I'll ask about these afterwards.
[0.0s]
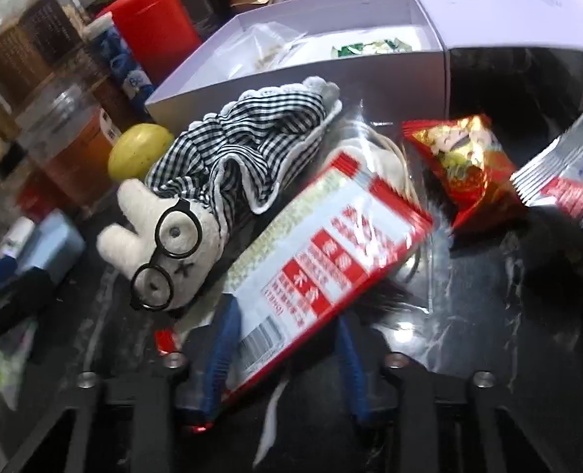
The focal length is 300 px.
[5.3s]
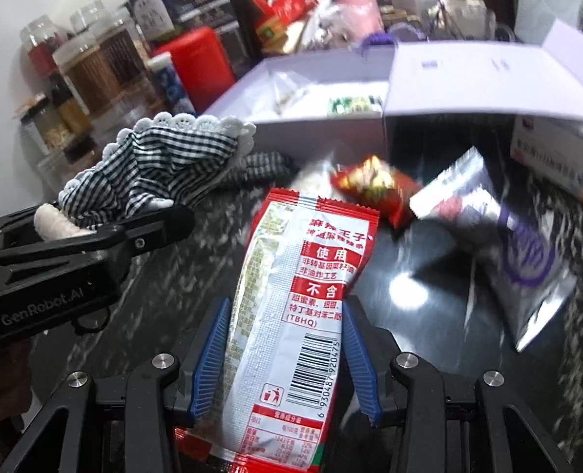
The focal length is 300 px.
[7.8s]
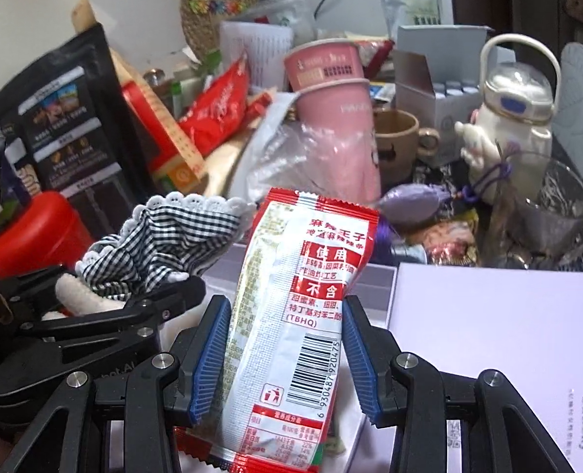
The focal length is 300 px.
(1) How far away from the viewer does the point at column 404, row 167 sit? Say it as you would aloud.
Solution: Thirty-four centimetres
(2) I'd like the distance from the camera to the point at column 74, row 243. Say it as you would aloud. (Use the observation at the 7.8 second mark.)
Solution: Twenty centimetres
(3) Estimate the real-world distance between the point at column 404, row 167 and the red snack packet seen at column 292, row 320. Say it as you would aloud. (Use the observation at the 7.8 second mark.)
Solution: Twenty-nine centimetres
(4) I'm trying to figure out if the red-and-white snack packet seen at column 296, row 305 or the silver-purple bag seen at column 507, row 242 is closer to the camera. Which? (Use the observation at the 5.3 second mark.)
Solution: The red-and-white snack packet
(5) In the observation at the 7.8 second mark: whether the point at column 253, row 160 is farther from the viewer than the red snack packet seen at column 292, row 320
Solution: Yes
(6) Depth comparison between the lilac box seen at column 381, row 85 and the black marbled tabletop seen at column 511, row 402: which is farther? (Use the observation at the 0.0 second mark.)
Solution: The lilac box
